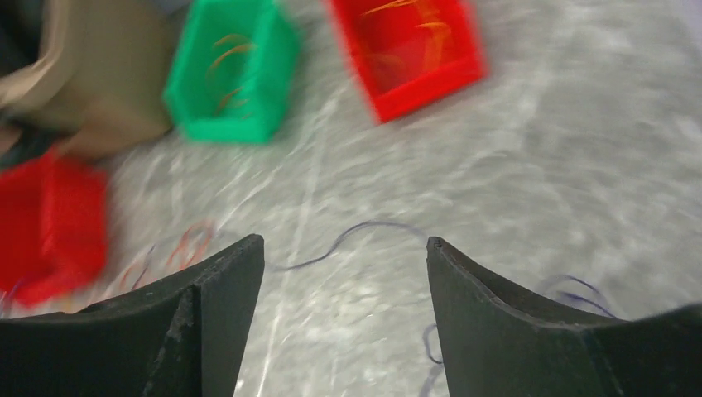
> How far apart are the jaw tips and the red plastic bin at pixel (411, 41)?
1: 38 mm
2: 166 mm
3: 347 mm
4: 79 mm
3
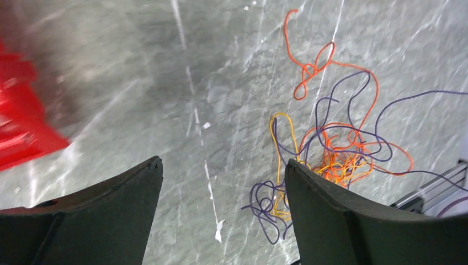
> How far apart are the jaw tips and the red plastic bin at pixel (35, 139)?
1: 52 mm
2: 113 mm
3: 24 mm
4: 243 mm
2
